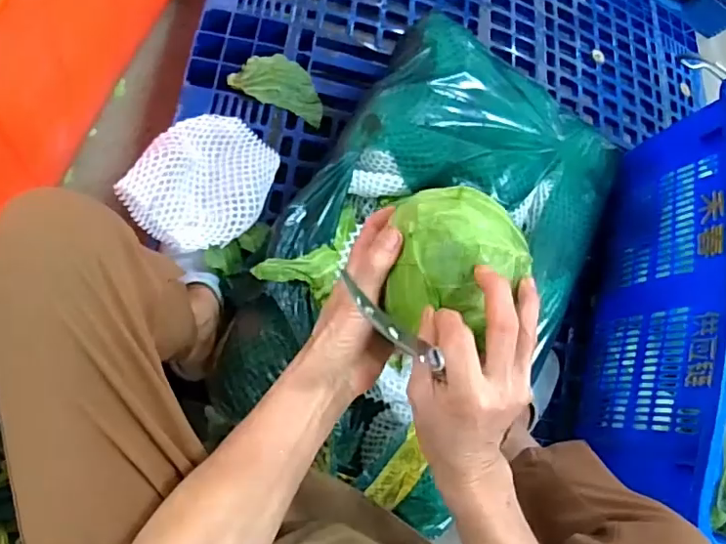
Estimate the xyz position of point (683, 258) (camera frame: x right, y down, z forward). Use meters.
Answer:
(0.474, -0.042, 0.801)

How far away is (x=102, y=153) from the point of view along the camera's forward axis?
952mm

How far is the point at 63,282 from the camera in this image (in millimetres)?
348

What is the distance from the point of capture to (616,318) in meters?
0.93

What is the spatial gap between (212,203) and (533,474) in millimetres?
532

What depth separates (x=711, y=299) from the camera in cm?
71.5

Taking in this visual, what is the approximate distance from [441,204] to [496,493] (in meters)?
0.20

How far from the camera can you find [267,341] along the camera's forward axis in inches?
27.95

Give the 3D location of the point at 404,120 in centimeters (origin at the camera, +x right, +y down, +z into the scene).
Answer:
(6.1, -20.9, 80.8)

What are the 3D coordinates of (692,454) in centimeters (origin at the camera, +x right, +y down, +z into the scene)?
(41.5, 19.8, 63.8)

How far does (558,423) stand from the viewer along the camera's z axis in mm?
971

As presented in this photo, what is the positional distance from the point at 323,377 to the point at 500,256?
0.15m

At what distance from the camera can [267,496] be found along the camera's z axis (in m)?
0.38

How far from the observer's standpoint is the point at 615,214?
1.02m

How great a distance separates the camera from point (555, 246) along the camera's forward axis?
2.786 feet
